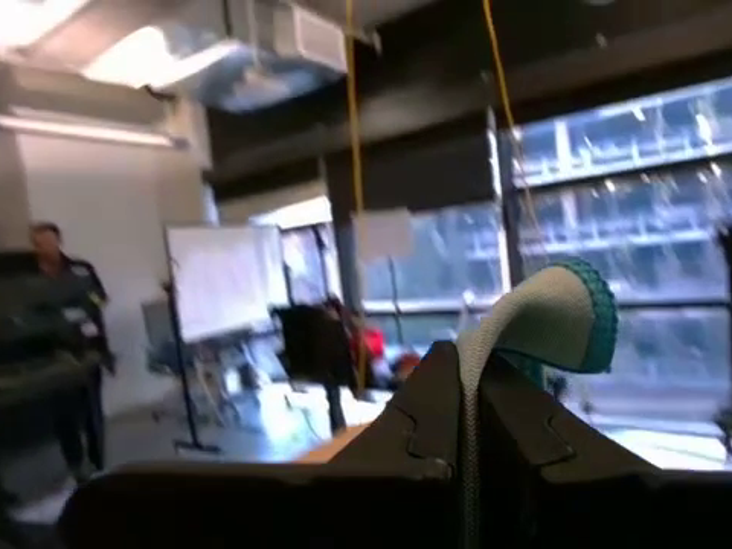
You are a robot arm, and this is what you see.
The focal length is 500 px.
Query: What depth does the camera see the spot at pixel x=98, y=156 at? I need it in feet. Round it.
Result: 14 ft
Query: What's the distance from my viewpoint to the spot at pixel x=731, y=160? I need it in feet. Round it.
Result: 9 ft
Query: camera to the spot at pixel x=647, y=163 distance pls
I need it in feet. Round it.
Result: 10 ft
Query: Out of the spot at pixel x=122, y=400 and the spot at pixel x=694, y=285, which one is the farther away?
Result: The spot at pixel x=122, y=400
